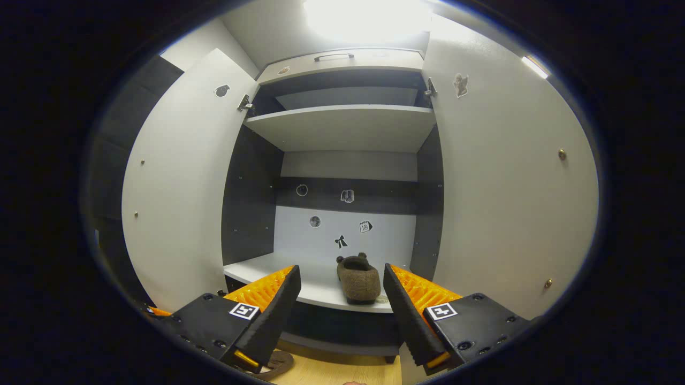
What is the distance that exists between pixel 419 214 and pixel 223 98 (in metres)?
0.692

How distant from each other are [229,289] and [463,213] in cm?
56.1

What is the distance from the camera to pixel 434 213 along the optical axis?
0.351 m

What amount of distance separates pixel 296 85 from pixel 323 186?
422mm

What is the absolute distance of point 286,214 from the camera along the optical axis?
2.081 feet

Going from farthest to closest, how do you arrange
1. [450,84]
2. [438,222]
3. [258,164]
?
1. [258,164]
2. [438,222]
3. [450,84]

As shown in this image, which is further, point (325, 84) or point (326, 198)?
point (326, 198)

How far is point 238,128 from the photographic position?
370 millimetres

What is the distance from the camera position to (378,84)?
40.7cm

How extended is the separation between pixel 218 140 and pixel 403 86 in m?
0.542

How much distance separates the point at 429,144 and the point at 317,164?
1.342 feet

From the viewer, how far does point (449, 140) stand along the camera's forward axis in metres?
0.236

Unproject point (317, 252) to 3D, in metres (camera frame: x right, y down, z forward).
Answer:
(-0.097, 0.232, 0.596)

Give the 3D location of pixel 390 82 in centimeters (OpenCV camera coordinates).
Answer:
(14.0, -38.7, 38.4)

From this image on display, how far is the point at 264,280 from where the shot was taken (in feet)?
0.352

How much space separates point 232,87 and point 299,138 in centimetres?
30.1

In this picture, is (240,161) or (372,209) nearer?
(240,161)

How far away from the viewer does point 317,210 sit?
617mm

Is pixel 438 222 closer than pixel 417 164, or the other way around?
pixel 438 222

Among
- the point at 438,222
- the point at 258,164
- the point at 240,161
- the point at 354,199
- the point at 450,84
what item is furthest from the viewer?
the point at 354,199

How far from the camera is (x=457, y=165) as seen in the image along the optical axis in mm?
215

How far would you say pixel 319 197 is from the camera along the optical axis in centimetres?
62.2

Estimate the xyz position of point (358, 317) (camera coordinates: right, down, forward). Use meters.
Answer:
(0.052, 0.463, 0.435)
